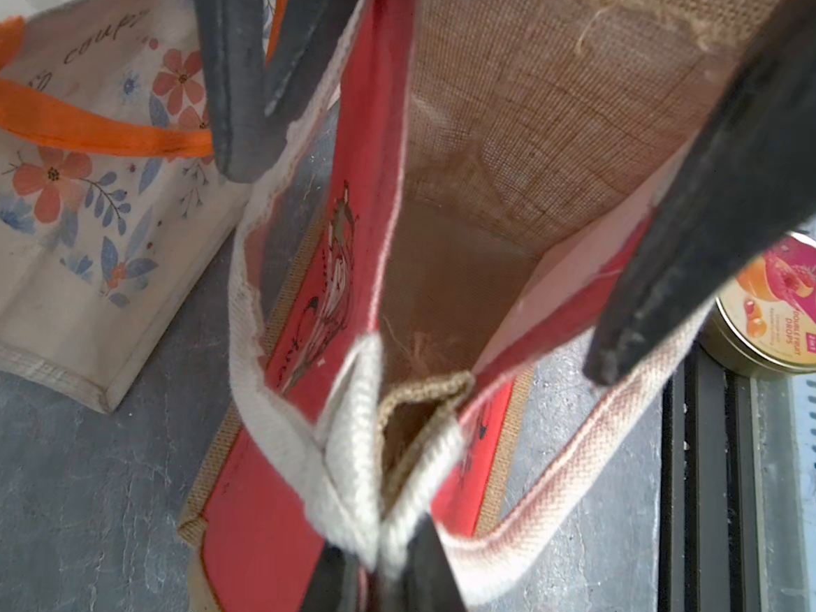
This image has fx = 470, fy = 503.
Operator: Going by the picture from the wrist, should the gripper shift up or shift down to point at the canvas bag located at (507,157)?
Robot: up
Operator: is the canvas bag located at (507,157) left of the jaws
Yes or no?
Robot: no
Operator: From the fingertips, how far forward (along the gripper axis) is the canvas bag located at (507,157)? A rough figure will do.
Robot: approx. 176 mm
